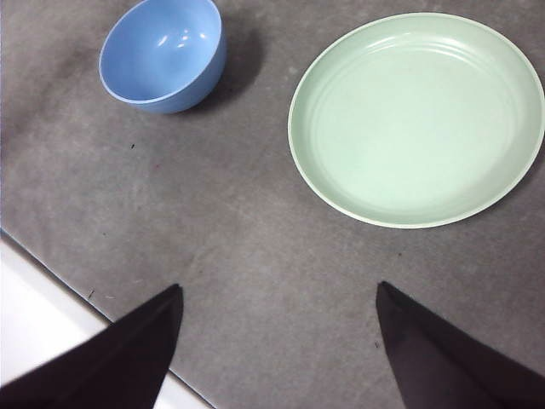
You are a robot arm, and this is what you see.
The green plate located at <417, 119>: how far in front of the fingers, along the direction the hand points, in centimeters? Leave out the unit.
23.5
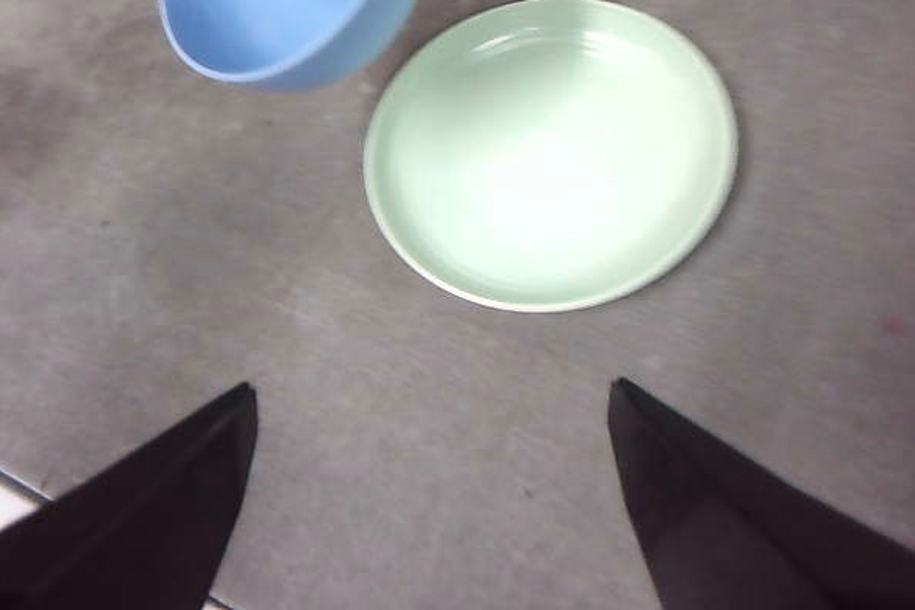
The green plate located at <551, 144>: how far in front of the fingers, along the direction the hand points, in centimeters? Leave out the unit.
29.8
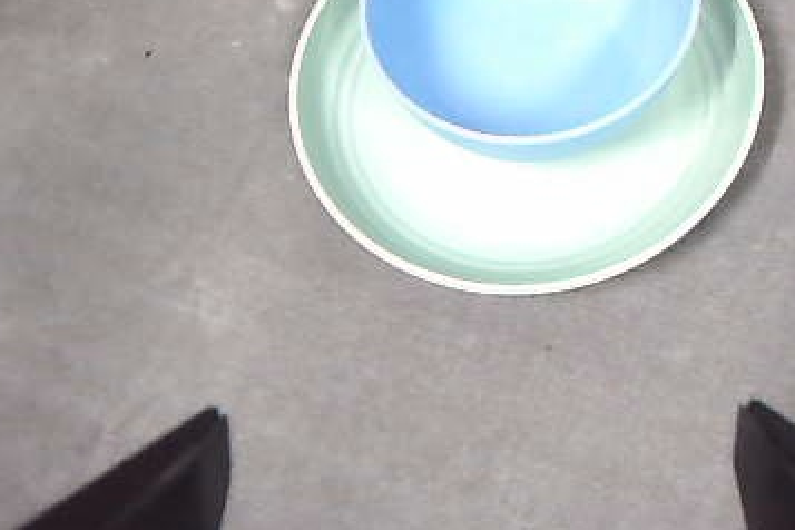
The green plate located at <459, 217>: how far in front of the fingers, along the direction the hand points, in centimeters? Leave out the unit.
28.9
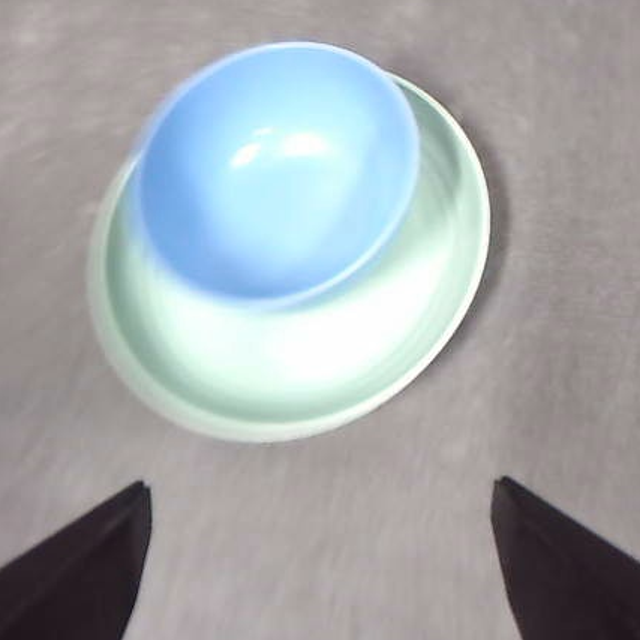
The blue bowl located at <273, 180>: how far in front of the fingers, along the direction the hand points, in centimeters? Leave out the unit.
27.6
